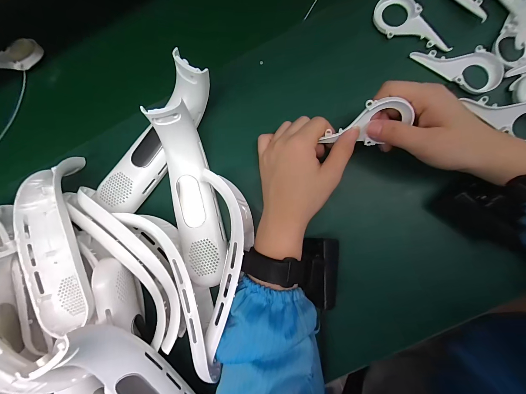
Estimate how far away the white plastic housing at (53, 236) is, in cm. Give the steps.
Opposite edges: (48, 169), (57, 338)
Physical span ≈ 18.3 cm
Span in the image = √((57 − 48)² + (338 − 169)²) = 169 px
Focal length ≈ 240 px
Depth = focal length × physical span ÷ span in the image = 240 × 18.3 ÷ 169 = 26.0 cm
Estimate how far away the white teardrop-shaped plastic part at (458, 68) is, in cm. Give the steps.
Opposite edges: (416, 52), (485, 92)
Physical span ≈ 8.6 cm
Span in the image = √((485 − 416)² + (92 − 52)²) = 80 px
Depth = focal length × physical span ÷ span in the image = 240 × 8.6 ÷ 80 = 25.8 cm
